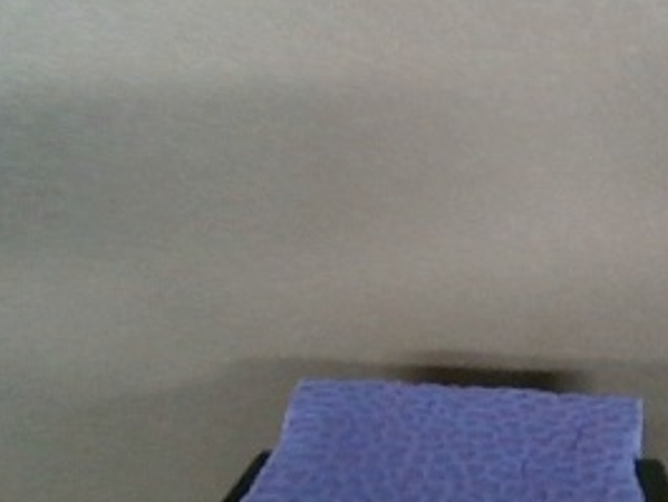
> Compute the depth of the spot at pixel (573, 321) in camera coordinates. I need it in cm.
about 18.4 centimetres
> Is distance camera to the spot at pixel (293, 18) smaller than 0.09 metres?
no
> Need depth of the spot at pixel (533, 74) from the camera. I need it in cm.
about 17.4 centimetres
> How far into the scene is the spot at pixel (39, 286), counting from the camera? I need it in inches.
about 8.0 inches
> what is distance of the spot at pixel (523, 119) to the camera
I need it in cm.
about 17.6 centimetres
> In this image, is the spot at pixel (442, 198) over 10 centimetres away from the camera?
yes
